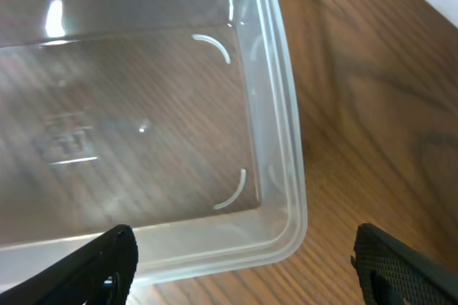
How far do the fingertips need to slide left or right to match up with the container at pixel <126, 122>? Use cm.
9.5 cm left, roughly.
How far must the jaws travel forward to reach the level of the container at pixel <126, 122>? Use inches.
6.1 in ahead.
